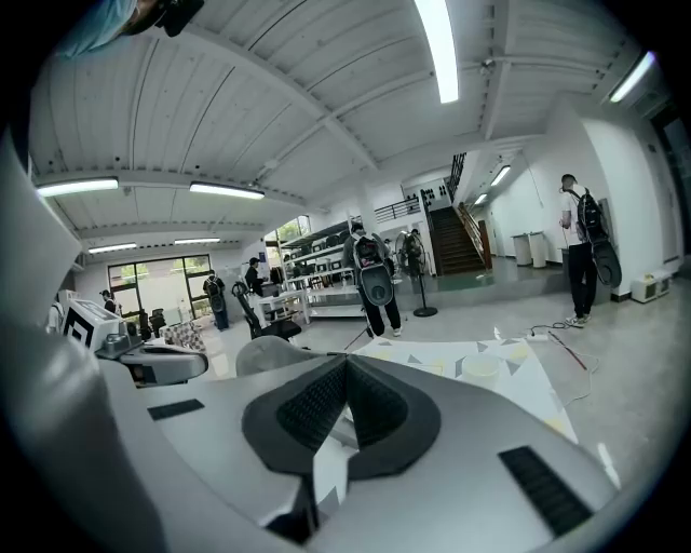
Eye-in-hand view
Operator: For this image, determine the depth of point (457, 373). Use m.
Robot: 0.413 metres
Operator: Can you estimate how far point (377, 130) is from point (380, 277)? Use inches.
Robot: 86.7 inches
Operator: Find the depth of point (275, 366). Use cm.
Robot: 71.4 centimetres
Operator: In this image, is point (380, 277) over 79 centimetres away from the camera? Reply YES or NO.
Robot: YES
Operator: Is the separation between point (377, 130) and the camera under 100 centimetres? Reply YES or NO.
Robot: NO
